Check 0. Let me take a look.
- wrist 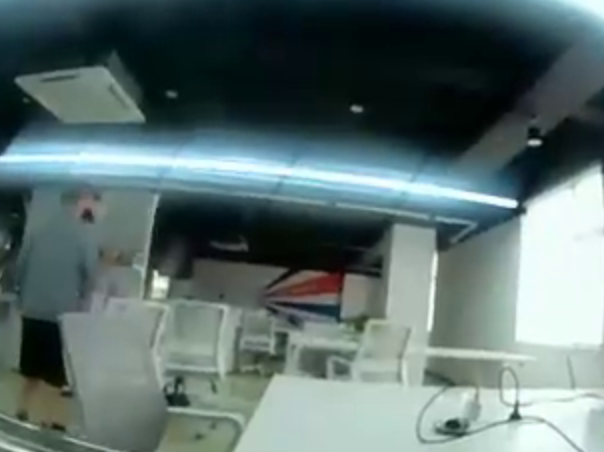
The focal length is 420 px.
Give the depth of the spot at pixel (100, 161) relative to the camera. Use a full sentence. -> Looking through the camera, the spot at pixel (100, 161) is about 4.24m away.
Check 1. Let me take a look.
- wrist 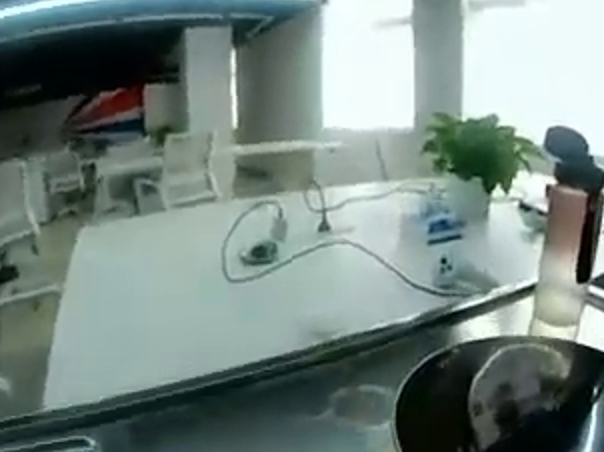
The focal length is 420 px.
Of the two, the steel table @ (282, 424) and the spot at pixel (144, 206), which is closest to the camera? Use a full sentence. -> Comparing the steel table @ (282, 424) and the spot at pixel (144, 206), the smaller distance from the camera belongs to the steel table @ (282, 424).
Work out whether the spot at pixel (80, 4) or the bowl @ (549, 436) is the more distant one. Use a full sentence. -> Between the spot at pixel (80, 4) and the bowl @ (549, 436), the object deeper in the scene is the spot at pixel (80, 4).
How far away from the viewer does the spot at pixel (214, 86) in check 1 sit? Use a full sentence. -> The scene depth at the spot at pixel (214, 86) in check 1 is 5.52m.
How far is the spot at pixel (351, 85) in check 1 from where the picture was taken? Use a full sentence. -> Relative to the camera, the spot at pixel (351, 85) in check 1 sits at a depth of 4.58m.
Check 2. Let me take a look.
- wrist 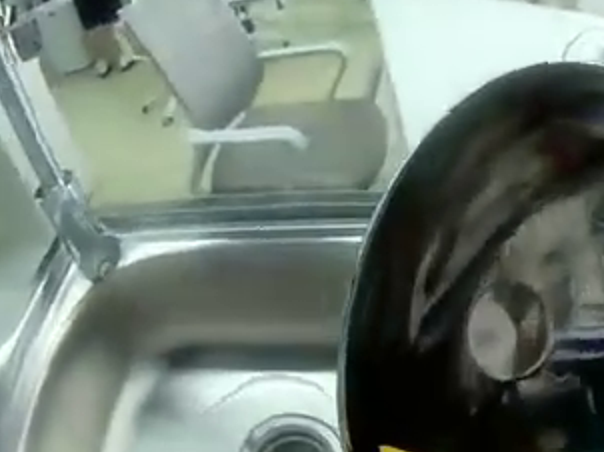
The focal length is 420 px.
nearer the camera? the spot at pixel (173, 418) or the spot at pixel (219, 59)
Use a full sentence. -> Comparing how far the spot at pixel (173, 418) and the spot at pixel (219, 59) are from the camera, the nearer is the spot at pixel (173, 418).
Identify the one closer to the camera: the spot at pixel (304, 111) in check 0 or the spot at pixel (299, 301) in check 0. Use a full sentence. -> Of the spot at pixel (304, 111) in check 0 and the spot at pixel (299, 301) in check 0, the one in front from the camera's view is the spot at pixel (304, 111) in check 0.
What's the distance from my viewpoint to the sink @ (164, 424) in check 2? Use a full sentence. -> Seen from the camera, the sink @ (164, 424) in check 2 lies at a depth of 0.40m.
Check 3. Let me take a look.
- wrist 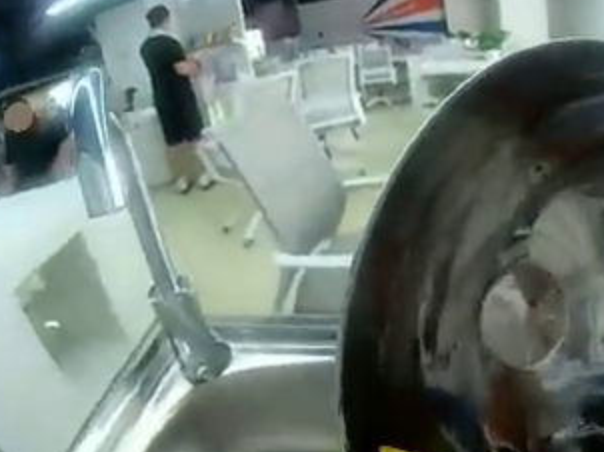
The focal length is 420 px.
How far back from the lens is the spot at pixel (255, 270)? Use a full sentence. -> From where the picture was taken, the spot at pixel (255, 270) is about 2.25m away.
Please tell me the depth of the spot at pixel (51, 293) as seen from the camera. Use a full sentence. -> The distance between the lens and the spot at pixel (51, 293) is 1.30m.
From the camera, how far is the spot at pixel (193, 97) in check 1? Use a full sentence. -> Seen from the camera, the spot at pixel (193, 97) in check 1 lies at a depth of 5.39m.
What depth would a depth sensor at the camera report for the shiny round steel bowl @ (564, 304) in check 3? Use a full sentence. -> The depth of the shiny round steel bowl @ (564, 304) in check 3 is 0.13m.
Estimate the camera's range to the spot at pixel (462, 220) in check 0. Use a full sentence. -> The spot at pixel (462, 220) in check 0 has a depth from the camera of 5.18m.
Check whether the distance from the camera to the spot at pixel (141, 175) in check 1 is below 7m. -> yes
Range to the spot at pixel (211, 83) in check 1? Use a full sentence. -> Measured from the camera, the spot at pixel (211, 83) in check 1 is 5.48m away.
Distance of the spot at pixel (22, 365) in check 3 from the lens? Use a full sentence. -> The spot at pixel (22, 365) in check 3 sits 1.11m from the camera.
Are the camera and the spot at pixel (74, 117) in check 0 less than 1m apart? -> no
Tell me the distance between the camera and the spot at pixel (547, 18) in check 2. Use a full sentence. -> The spot at pixel (547, 18) in check 2 lies at roughly 1.04m from the camera.
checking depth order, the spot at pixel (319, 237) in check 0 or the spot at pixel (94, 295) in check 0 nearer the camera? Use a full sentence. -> For the spot at pixel (319, 237) in check 0 versus the spot at pixel (94, 295) in check 0, closer to the camera is the spot at pixel (94, 295) in check 0.
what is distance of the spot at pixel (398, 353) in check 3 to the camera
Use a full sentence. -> The spot at pixel (398, 353) in check 3 appears at a camera distance of 0.11m.
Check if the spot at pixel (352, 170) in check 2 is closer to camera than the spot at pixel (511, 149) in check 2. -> no
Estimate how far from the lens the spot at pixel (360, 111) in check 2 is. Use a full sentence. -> The estimated depth of the spot at pixel (360, 111) in check 2 from the camera is 1.28m.
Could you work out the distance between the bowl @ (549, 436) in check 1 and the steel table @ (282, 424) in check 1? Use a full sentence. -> The bowl @ (549, 436) in check 1 and the steel table @ (282, 424) in check 1 are 0.22m apart.
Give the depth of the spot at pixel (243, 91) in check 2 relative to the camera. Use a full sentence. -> From the lens, the spot at pixel (243, 91) in check 2 is about 1.19m away.
